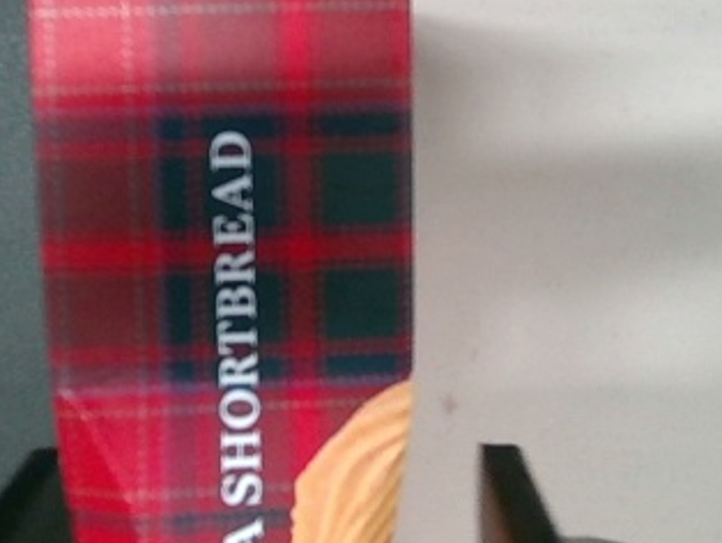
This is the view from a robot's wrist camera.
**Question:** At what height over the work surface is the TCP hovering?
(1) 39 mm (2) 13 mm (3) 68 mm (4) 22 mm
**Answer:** 1

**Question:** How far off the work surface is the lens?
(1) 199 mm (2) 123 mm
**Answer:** 1

